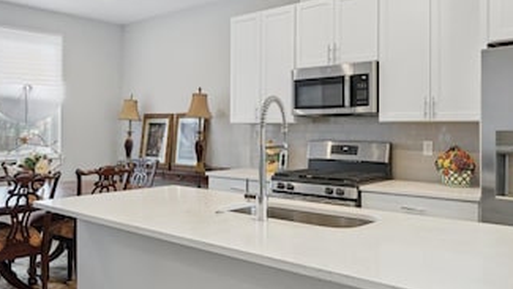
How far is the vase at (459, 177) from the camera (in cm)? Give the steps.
Edge pixels: (441, 178), (472, 179)
Physical span ≈ 21.5 cm
Span in pixels = √((472 - 441)² + (179 - 178)²) = 31 px
Focal length ≈ 480 px
Depth = focal length · physical span / span in pixels = 480 · 21.5 / 31 = 332.9 cm
